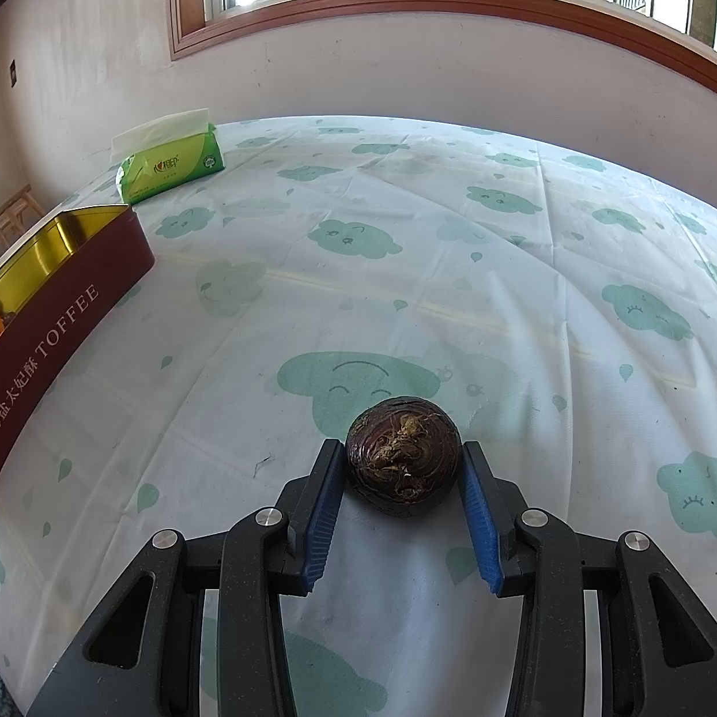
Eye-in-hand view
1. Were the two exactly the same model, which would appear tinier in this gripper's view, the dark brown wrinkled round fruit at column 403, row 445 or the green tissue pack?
The green tissue pack.
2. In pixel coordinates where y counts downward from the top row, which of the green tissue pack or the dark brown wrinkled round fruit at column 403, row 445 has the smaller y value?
The green tissue pack.
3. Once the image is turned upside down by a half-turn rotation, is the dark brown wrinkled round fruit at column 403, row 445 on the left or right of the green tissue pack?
Left.
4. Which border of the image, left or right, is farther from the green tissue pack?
Right.
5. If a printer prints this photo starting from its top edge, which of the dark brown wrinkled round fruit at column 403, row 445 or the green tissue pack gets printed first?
The green tissue pack.
